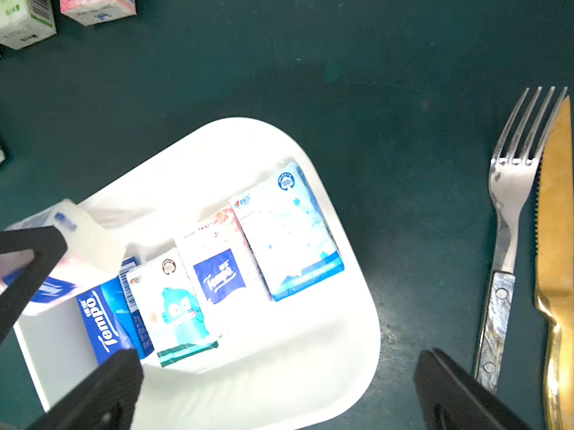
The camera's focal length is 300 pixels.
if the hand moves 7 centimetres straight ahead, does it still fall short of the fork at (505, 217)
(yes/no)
yes
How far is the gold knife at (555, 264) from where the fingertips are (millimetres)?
approximately 198 millimetres
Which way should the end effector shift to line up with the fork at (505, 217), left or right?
right
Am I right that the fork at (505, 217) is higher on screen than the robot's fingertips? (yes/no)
yes
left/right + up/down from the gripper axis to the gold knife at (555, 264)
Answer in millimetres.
175 millimetres right / 27 millimetres down
